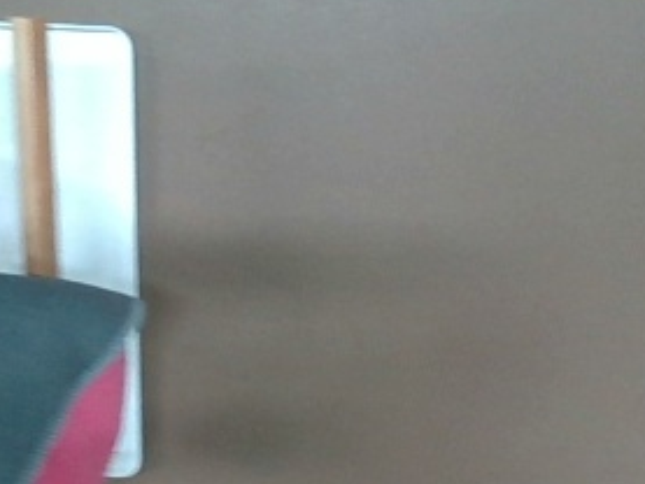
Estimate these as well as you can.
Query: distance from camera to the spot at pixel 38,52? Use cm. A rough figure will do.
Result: 36 cm
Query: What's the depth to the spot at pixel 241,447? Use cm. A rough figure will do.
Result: 50 cm
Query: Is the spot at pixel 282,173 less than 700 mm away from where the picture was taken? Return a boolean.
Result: True
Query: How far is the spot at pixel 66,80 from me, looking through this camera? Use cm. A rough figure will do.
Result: 45 cm
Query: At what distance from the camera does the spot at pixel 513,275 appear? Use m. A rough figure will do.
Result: 0.50 m
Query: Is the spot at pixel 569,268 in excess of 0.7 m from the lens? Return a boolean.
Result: False
